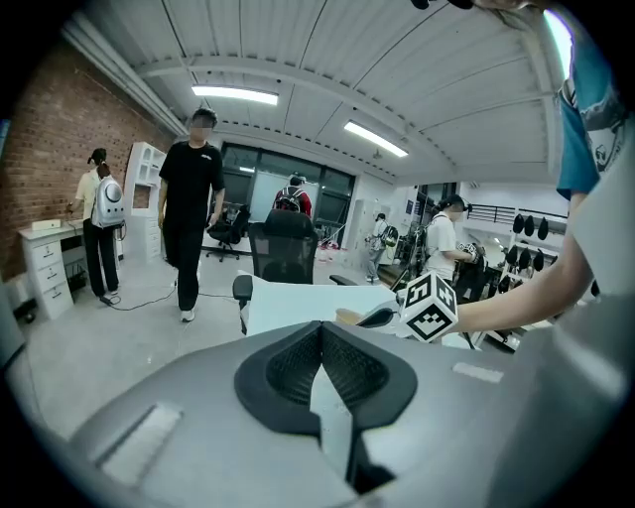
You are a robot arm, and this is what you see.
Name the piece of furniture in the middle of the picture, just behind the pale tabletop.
A black office chair

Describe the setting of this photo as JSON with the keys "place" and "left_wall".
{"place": "indoor workshop or lab", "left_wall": "brick"}

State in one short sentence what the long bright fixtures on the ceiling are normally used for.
They are used to light the room.

What distance separates point (330, 158) from the camera, in feet? Format: JSON
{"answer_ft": 11}

If I'm looking through this camera, how far away is point (330, 248), in feet? Format: JSON
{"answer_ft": 13}

